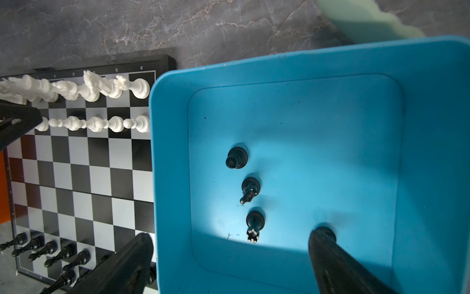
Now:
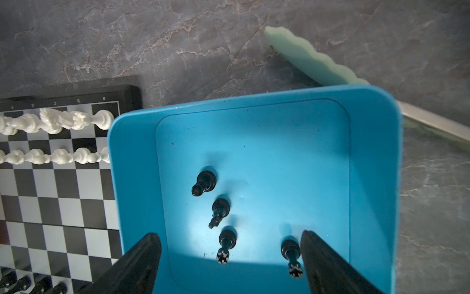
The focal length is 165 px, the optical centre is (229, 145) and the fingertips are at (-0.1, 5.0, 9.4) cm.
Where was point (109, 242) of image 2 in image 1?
[134, 213]
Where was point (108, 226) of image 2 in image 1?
[134, 197]
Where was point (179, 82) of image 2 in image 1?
[216, 55]
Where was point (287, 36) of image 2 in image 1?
out of view
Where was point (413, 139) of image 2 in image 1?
out of view
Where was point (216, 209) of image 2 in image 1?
[248, 186]
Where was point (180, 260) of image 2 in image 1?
[203, 238]
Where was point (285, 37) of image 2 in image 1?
out of view
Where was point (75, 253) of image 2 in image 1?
[101, 221]
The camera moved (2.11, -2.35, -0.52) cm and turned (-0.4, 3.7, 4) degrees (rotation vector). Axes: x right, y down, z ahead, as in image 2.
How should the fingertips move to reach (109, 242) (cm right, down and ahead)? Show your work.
Same point in image 1: (134, 213)
Lens distortion: small, but non-square pixels can throw off triangulation
Depth by eye ≈ 18.2 cm
Right of the camera ≈ -13.3 cm
Down from the camera ≈ 10.0 cm
From the fingertips = (right, down, depth) - fingertips = (-13.3, 10.0, 18.2) - (-0.1, 5.0, 9.4) = (-13.2, 5.0, 8.8) cm
Between the fingers? no
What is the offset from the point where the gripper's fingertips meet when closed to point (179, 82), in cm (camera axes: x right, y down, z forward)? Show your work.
Same point in image 1: (216, 55)
Lens distortion: small
Corrected for the turn = (216, 55) rotated by (0.4, -3.7, -4) degrees = (199, 54)
Disparity in y = 54 - 82 = -28 px
Pixels from centre = 54 - 145 = -91 px
Depth = (focal length · move down - pixels from centre · move ahead) / disparity = (165 · (-2.35) - (-91) · (-0.52)) / (-28) = (-387.75 - 47.32) / (-28) = -435.07 / (-28) = 15.5 cm
Right of the camera ≈ -4.7 cm
Down from the camera ≈ -5.5 cm
From the fingertips = (right, down, depth) - fingertips = (-4.7, -5.5, 15.5) - (-0.1, 5.0, 9.4) = (-4.6, -10.5, 6.1) cm
Between the fingers? no
